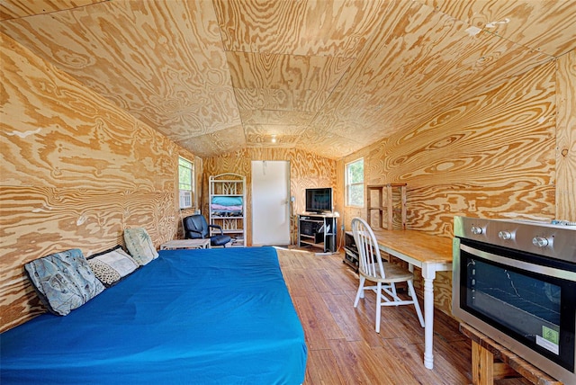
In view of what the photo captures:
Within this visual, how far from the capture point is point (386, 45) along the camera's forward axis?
1.61m

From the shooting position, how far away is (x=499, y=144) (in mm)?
1743

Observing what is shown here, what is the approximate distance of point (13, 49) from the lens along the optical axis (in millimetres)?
1267

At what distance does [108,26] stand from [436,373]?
314 centimetres

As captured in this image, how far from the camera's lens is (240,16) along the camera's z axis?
1.43m

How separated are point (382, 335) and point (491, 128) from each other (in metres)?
1.99

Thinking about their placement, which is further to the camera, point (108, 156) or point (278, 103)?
point (278, 103)

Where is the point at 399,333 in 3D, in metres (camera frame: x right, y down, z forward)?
(1.00, 1.27, 1.96)

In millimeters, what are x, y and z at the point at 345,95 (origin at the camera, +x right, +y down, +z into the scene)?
(648, -1097, 2473)

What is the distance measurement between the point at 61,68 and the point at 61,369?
6.08ft

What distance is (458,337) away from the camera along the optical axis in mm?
1893

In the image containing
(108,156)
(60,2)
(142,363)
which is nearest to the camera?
(142,363)

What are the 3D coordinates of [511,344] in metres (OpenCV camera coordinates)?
(1.13, 0.77, 1.10)

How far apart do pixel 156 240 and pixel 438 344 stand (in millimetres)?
3374

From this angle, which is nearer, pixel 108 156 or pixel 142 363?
pixel 142 363

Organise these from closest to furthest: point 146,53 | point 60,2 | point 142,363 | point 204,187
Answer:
point 142,363 < point 60,2 < point 146,53 < point 204,187

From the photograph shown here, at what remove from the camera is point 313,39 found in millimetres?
1619

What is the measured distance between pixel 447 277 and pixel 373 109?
1963 millimetres

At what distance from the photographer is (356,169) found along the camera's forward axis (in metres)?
4.68

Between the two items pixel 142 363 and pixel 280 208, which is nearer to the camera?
pixel 142 363

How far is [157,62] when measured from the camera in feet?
5.67

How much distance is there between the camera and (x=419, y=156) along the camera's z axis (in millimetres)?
2631

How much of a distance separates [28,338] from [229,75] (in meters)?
2.23
